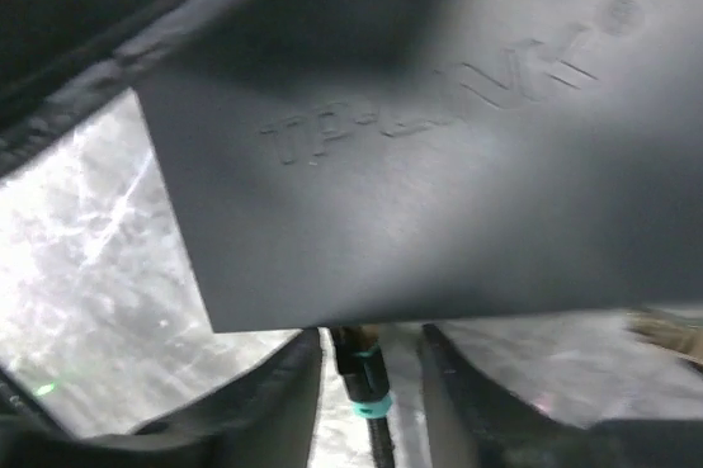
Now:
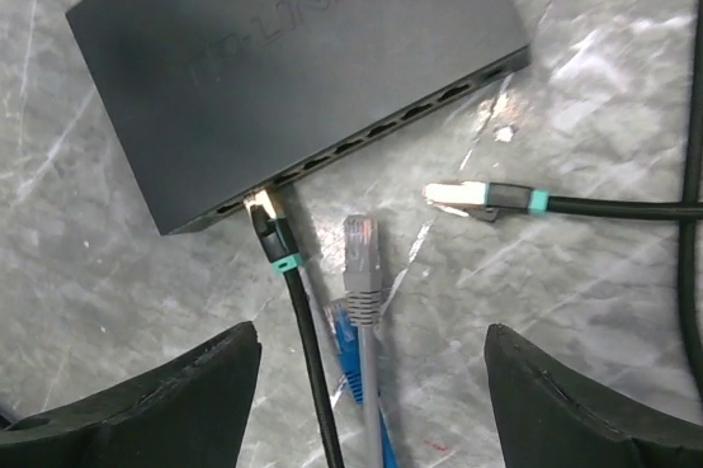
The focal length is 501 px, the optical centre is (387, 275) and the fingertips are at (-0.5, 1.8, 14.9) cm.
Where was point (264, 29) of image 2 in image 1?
[396, 112]
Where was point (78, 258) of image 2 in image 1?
[155, 335]
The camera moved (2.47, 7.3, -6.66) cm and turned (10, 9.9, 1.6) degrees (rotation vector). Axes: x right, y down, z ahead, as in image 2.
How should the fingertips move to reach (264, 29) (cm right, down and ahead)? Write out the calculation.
Same point in image 1: (396, 112)
Lens distortion: small
With the camera's turn undone = (396, 112) rotated by (-10, -9.9, -1.6) degrees = (307, 204)
Parallax in y = 204 - 29 = 175 px
Pixels from centre = 204 - 275 = -71 px
Depth = (focal length * move down - pixels from centre * move ahead) / parallax = (501 * 7.3 - (-71) * (-6.66)) / 175 = (3657.3 - 472.86) / 175 = 3184.44 / 175 = 18.2 cm
Right of the camera = (x - centre x) * depth / focal length = (264 - 387) * 18.2 / 501 = -4.5 cm
Down from the camera = (y - centre y) * depth / focal length = (29 - 275) * 18.2 / 501 = -8.9 cm
Offset = (right, down, depth) - fingertips = (-4.5, -8.9, 18.2) - (-0.5, 1.8, 14.9) = (-4.0, -10.7, 3.3) cm
Would the fingertips close on that exact spot? no
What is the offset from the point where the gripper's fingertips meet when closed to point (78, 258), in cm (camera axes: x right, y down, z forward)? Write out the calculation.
Same point in image 1: (155, 335)
Lens distortion: small
With the camera's turn undone = (155, 335) rotated by (-10, -9.9, -1.6) degrees = (30, 447)
Parallax in y = 447 - 258 = 189 px
Pixels from centre = 447 - 275 = 172 px
Depth = (focal length * move down - pixels from centre * move ahead) / parallax = (501 * 7.3 - 172 * (-6.66)) / 189 = (3657.3 - (-1145.52)) / 189 = 4802.82 / 189 = 25.4 cm
Right of the camera: about -15.9 cm
Down from the camera: about -0.9 cm
Offset = (right, down, depth) - fingertips = (-15.9, -0.9, 25.4) - (-0.5, 1.8, 14.9) = (-15.4, -2.7, 10.5) cm
Would the fingertips close on that exact spot? no
